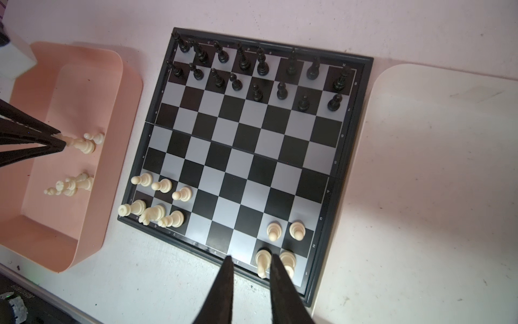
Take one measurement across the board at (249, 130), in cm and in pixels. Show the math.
Actual span: about 24.7 cm
Edges: (214, 262), (273, 43)
Span in pixels = sqrt((273 - 214)^2 + (262 - 43)^2) = 227 px
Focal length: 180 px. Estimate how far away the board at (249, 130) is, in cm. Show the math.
Depth = focal length * actual span / span in pixels = 180 * 24.7 / 227 = 19.6 cm
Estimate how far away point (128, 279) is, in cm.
24.9
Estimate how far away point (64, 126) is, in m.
0.292
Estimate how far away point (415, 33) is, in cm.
20.5
